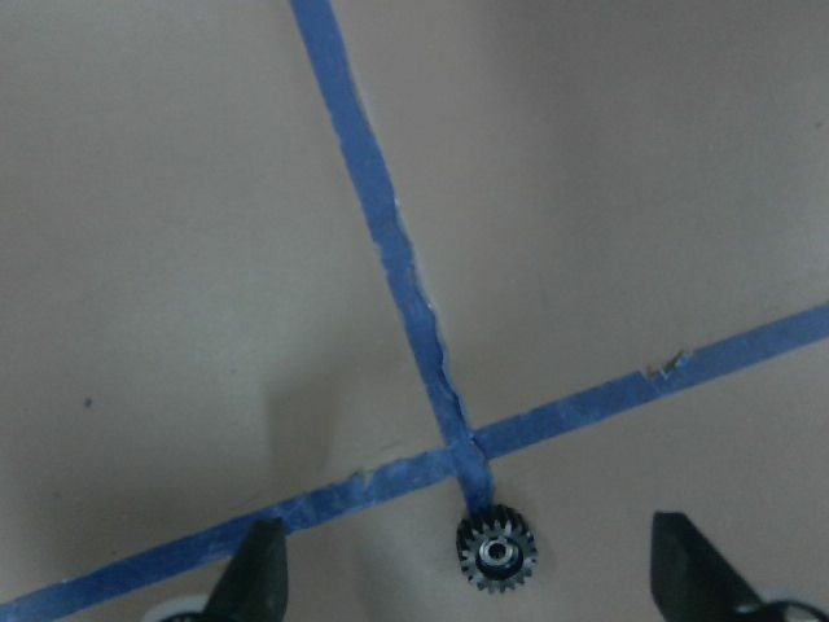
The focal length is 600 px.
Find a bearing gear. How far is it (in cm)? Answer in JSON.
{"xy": [496, 543], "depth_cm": 16.8}
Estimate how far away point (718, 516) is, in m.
0.18
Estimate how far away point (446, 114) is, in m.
0.16
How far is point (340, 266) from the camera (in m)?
0.17
